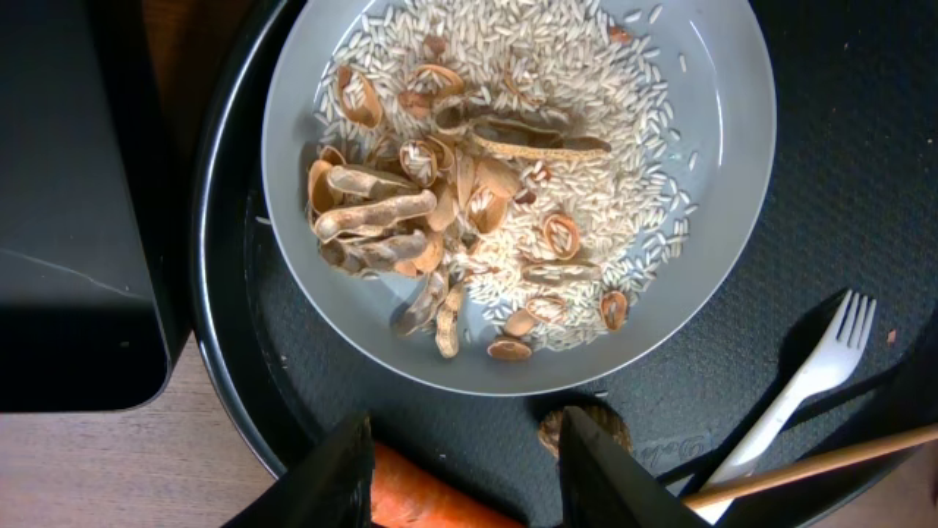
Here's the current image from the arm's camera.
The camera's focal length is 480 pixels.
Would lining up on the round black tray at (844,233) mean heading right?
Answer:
Yes.
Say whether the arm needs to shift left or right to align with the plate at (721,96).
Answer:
I'm going with right.
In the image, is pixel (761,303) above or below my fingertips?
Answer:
In the image, pixel (761,303) is above the fingertips.
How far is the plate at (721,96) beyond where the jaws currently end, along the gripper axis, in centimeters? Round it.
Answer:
Roughly 12 cm.
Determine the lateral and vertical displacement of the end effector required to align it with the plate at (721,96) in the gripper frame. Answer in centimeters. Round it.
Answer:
Move the gripper 10 cm to the right and 5 cm up.
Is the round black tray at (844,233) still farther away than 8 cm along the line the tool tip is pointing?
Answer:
Yes.
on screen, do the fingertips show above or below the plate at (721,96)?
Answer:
In the picture, the fingertips are below the plate at (721,96).
